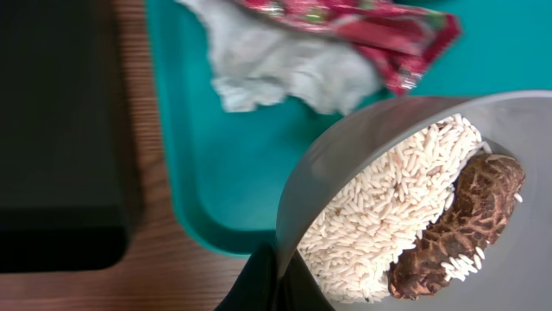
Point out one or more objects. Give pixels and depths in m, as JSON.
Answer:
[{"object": "rice", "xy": [389, 207], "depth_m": 0.104}, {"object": "napkin", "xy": [285, 70], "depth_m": 0.180}, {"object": "red wrapper", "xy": [379, 31], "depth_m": 0.179}, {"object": "whitish-grey bowl", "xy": [517, 258], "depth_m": 0.119}]

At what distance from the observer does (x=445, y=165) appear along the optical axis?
0.102 meters

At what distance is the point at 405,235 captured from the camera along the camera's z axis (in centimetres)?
10.8

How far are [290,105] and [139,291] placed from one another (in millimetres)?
199

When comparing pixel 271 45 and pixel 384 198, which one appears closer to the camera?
pixel 384 198

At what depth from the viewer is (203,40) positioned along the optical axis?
0.183 meters

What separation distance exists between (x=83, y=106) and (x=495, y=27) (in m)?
0.285

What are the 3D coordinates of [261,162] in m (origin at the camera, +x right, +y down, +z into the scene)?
(-0.011, 0.005, 0.204)

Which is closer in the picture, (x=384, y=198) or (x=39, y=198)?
(x=384, y=198)

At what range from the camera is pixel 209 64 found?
187 millimetres

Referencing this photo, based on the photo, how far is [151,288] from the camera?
233 mm

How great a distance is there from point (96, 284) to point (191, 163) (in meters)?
0.140

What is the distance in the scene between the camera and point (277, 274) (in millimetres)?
73

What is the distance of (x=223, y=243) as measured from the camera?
0.211 m

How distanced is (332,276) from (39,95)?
223 millimetres

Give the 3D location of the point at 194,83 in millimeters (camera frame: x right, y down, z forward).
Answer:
(-55, -49, 188)

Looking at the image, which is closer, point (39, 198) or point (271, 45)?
point (271, 45)

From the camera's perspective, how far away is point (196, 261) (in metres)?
0.227
